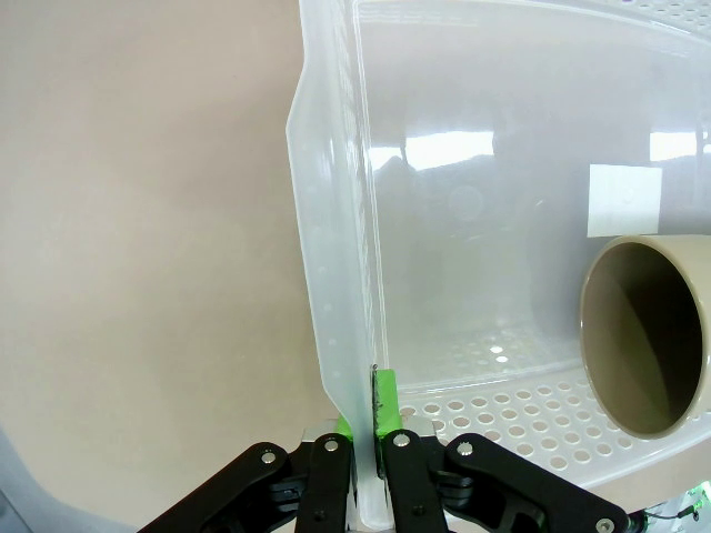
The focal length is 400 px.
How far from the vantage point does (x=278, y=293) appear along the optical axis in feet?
0.694

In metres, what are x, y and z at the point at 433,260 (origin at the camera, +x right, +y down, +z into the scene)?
(0.035, -0.005, 0.179)

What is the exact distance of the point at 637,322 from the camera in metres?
0.175

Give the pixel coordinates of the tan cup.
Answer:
(649, 332)

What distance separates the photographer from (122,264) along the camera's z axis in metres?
0.215

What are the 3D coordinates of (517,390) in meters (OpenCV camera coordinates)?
(0.080, 0.058, 0.183)

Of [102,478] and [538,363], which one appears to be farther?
[102,478]

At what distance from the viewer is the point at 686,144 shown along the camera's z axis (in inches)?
6.30

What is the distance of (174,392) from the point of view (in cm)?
24.4

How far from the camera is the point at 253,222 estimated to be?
0.199 metres

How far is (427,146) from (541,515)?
0.143 meters

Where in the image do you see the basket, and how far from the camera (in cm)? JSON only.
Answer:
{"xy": [333, 279], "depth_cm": 9.6}

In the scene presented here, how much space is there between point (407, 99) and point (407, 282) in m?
0.081

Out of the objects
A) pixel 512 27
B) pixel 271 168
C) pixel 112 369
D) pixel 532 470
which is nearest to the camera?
pixel 532 470

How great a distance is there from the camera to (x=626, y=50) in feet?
0.485

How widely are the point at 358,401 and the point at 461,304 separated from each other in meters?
0.096

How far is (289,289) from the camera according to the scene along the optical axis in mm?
210

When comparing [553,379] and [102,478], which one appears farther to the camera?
[102,478]

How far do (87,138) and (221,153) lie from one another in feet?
0.300
